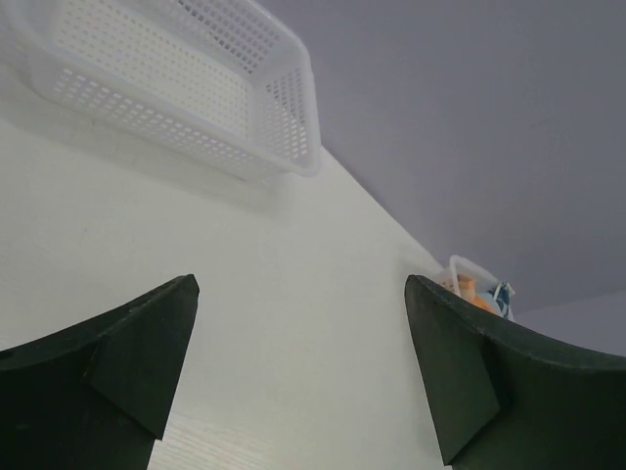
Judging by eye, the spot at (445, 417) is 0.11 m from the camera.
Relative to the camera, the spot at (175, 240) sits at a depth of 0.43 m.
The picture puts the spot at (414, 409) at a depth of 0.64 m.
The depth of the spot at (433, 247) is 0.89 m.
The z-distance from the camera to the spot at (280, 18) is 0.57 m.
